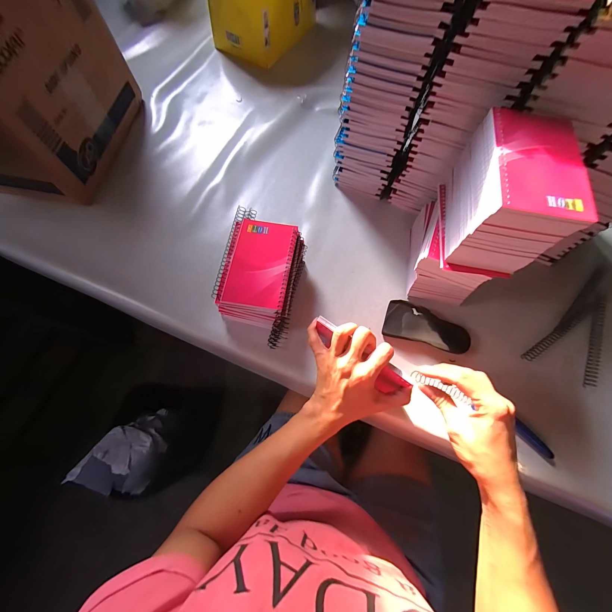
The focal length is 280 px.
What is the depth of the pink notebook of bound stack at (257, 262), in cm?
37.7
